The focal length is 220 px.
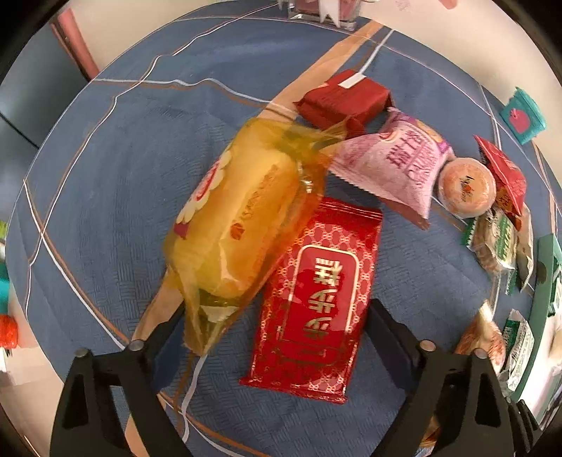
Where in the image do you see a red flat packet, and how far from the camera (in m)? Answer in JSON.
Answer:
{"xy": [316, 295], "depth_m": 0.109}

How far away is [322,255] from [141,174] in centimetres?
17.1

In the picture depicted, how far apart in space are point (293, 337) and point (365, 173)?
10.3 cm

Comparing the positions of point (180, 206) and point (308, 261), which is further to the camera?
point (180, 206)

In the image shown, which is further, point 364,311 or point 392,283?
point 392,283

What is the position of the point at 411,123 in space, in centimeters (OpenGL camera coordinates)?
(10.1, 9.0, -12.5)

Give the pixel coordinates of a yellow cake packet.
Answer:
(239, 225)

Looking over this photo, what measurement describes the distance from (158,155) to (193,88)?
101mm

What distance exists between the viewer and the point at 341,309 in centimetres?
10.6

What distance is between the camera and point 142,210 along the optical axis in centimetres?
15.3

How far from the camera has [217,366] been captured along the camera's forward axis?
126 mm

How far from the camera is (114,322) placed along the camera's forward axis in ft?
0.431

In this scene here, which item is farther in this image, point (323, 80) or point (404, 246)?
point (323, 80)

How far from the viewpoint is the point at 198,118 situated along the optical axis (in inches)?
6.85

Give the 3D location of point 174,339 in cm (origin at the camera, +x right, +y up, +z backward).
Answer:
(-4.6, -4.3, -8.0)

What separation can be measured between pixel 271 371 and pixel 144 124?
256mm

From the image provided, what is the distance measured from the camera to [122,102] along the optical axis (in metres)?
0.192

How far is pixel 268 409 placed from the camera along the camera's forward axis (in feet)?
0.386

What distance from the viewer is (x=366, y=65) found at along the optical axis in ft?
0.652

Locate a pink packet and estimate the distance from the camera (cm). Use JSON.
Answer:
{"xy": [397, 165], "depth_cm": 10.9}
